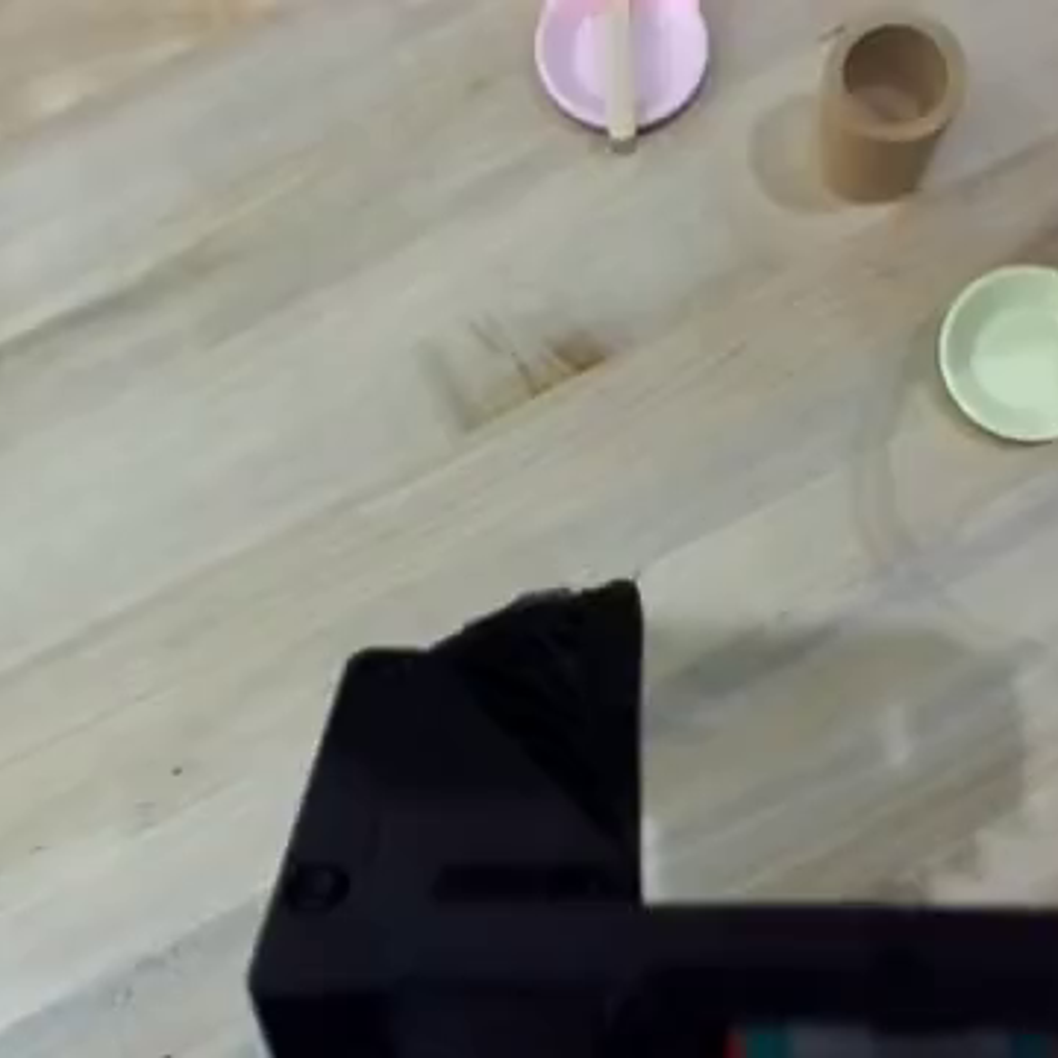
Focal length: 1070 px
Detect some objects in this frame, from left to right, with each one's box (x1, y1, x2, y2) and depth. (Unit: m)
1. pink plate: [535, 0, 708, 129], 0.497 m
2. wooden stick: [602, 0, 638, 153], 0.495 m
3. brown cardboard tube: [820, 15, 967, 203], 0.467 m

